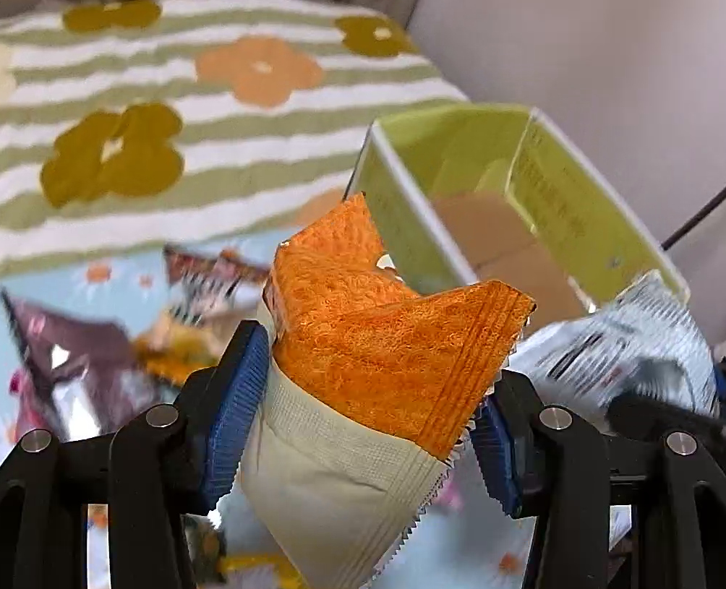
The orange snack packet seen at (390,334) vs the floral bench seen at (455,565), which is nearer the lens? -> The orange snack packet.
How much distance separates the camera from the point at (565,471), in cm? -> Around 7.4 centimetres.
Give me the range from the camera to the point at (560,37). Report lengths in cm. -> Around 94.2 centimetres.
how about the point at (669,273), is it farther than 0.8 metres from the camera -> No.
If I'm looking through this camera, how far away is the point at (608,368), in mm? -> Around 160 millimetres.
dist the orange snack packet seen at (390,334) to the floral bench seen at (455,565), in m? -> Around 0.315 metres.
